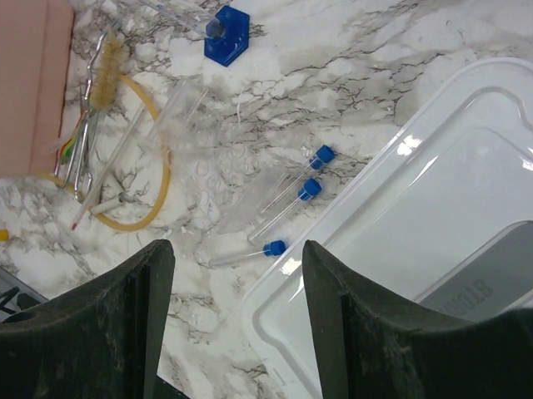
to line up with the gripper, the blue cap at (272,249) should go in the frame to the left.
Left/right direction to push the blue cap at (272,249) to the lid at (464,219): right.
